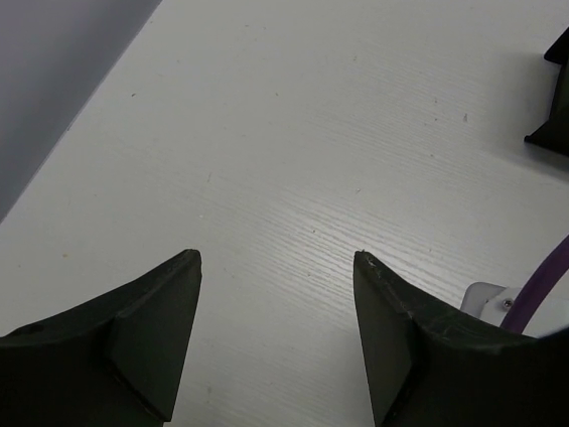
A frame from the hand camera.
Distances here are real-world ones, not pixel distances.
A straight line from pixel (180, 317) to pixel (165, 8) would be 0.378 metres long.
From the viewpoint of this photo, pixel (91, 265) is 0.313 metres away.
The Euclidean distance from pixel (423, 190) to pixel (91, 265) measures 0.279 metres.
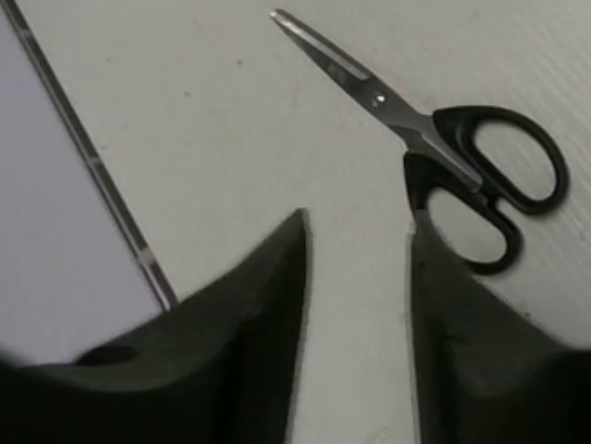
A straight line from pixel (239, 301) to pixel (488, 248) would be 0.195 metres long.
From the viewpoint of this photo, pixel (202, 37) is 0.354 metres away.
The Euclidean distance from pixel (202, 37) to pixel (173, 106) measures 0.038 metres.
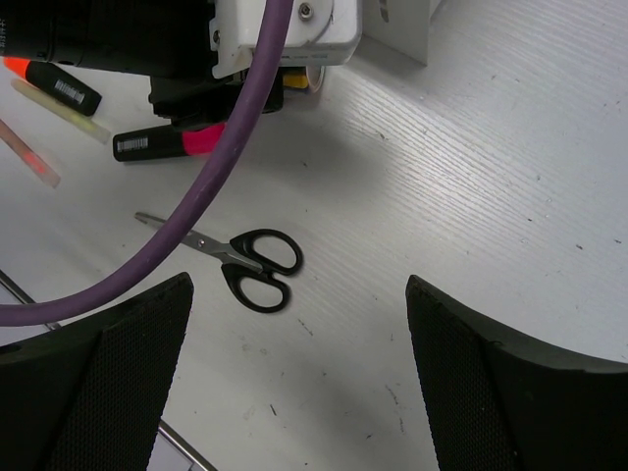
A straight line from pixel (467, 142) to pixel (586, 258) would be 0.108 metres long.
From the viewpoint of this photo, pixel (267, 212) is 0.304 metres away.
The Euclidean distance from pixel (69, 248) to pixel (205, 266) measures 0.144 metres.
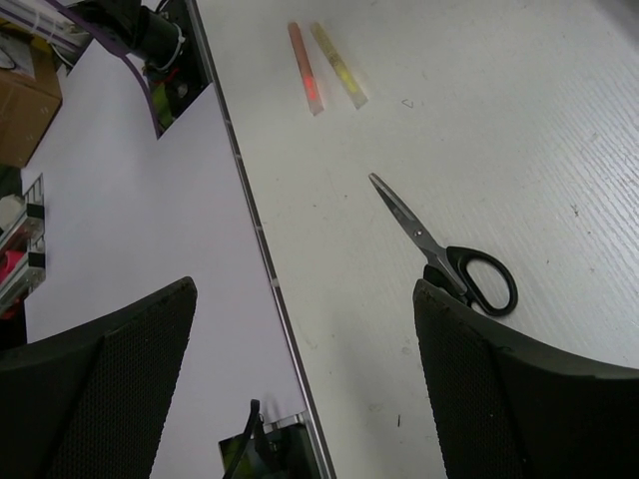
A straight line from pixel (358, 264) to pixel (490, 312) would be 0.114 metres long.
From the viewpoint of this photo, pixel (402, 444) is 0.294 metres away.
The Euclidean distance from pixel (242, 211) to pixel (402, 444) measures 0.276 metres.
